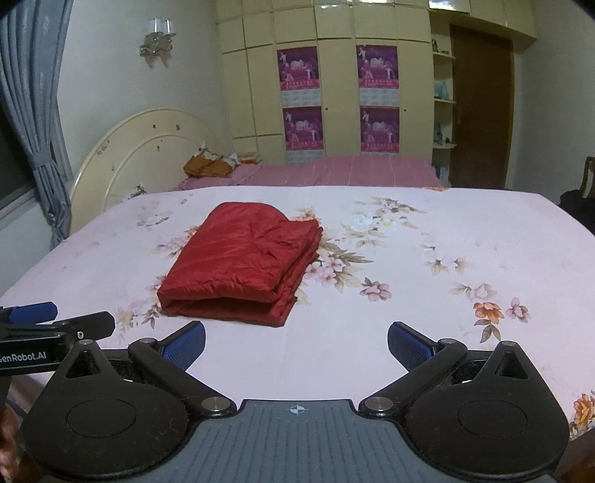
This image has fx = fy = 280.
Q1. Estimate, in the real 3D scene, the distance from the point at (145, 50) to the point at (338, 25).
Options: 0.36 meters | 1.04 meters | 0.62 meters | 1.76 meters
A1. 1.76 meters

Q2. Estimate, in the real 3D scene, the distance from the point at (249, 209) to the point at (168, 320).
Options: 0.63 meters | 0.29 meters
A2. 0.29 meters

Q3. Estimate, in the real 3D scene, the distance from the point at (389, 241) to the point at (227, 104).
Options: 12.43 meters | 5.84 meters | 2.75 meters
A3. 2.75 meters

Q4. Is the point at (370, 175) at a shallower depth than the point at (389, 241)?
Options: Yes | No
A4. No

